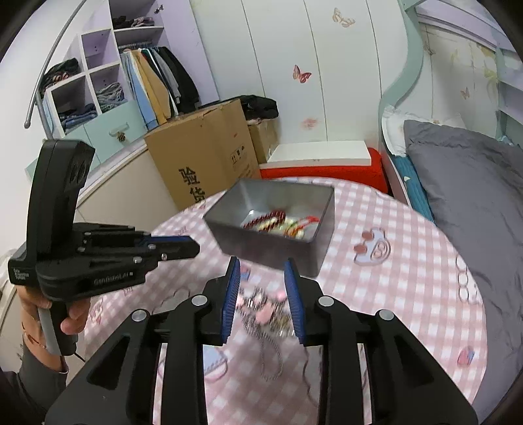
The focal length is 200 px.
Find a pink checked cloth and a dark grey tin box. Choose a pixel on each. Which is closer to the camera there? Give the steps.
Pink checked cloth: pixel (416, 276), depth ≈ 17.4 cm
Dark grey tin box: pixel (300, 199), depth ≈ 27.0 cm
Depths: 17.4 < 27.0
Closer to the camera: pink checked cloth
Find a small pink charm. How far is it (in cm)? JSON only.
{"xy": [264, 314], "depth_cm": 19.6}
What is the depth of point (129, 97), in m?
0.86
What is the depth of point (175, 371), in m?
0.04
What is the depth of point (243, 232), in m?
0.22
